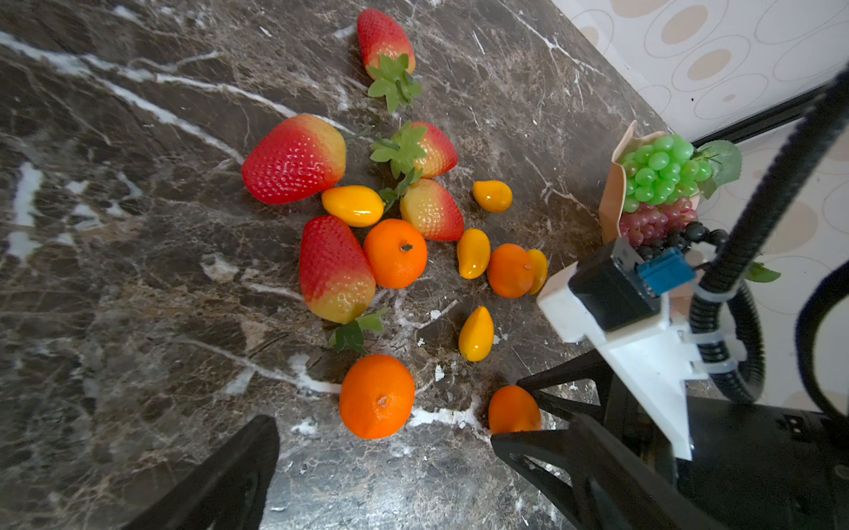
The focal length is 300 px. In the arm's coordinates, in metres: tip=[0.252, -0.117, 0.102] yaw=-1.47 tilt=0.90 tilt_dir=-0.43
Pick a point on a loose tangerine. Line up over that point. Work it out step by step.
Loose tangerine: pixel (376, 398)
Where the gripper would land: (337, 403)
Gap right in the picture ≈ 0.016 m
Gap up in the picture ≈ 0.002 m
Picture right, in the arm's axes = (cos(yaw), sin(yaw)) = (cos(-1.47), sin(-1.47)) = (0.101, -0.995)
Picture up, in the arm's axes = (-sin(yaw), cos(yaw)) = (0.995, 0.101)
Move = gap right × picture right + gap up × picture up = 0.016 × (0.101, -0.995) + 0.002 × (0.995, 0.101) = (0.004, -0.016) m
New position = tip + move = (0.252, -0.117) + (0.004, -0.016) = (0.256, -0.133) m
Length of the move = √(0.004² + (-0.016)²) = 0.016 m
Already lined up (within 0.02 m)? 0.016 < 0.02, so yes
